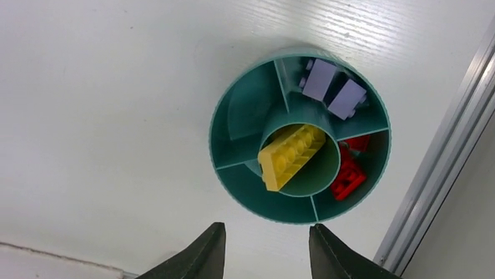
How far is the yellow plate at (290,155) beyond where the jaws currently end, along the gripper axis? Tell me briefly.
10.3 centimetres in the pointing direction.
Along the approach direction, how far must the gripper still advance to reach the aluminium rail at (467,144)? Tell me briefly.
About 20.4 centimetres along the axis.
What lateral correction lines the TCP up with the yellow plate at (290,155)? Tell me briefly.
That's 1.8 centimetres to the right.
